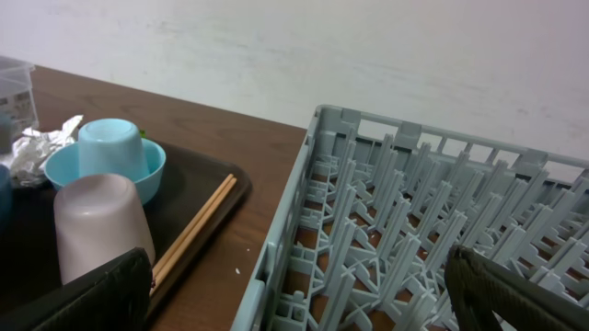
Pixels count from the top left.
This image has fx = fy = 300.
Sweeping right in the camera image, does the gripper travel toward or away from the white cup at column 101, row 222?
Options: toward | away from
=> away from
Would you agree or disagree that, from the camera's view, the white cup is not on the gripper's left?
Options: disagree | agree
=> disagree
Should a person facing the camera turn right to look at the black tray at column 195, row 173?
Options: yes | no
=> yes
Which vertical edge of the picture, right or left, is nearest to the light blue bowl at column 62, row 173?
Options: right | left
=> left
